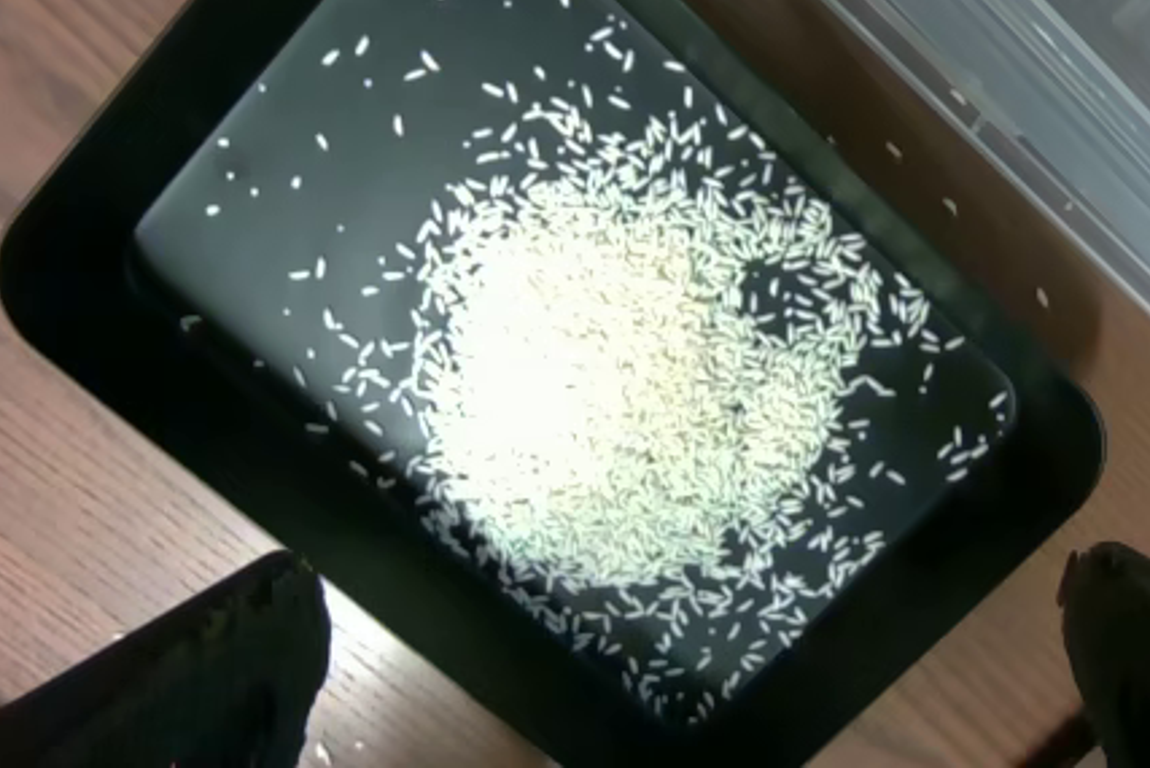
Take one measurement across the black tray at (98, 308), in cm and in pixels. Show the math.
Real size ≈ 27.9 cm
Edge pixels: (186, 8), (886, 684)
Size in pixels = √((886 − 186)² + (684 − 8)²) = 973 px
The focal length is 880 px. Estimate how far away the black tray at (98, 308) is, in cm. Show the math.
Distance = focal length × real size ÷ size in pixels = 880 × 27.9 ÷ 973 = 25.2 cm
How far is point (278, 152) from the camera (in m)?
0.265
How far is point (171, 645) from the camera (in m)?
0.070
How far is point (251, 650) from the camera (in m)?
0.081
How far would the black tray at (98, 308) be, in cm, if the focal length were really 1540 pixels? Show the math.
Distance = focal length × real size ÷ size in pixels = 1540 × 27.9 ÷ 973 = 44.2 cm
